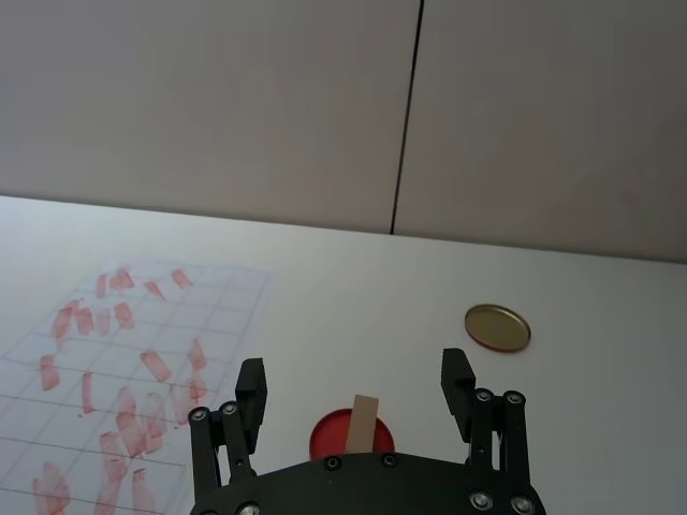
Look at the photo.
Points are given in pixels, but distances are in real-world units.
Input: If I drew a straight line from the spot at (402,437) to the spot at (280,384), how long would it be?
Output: 112 millimetres.
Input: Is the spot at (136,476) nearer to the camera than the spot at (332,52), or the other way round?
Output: The spot at (136,476).
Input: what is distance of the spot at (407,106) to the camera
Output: 469 millimetres.
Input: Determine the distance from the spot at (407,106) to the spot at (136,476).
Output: 427 millimetres.
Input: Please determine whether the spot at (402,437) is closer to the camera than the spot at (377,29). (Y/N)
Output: Y.
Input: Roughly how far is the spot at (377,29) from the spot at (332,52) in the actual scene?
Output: 51 millimetres.
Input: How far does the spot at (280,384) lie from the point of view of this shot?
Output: 370 millimetres.
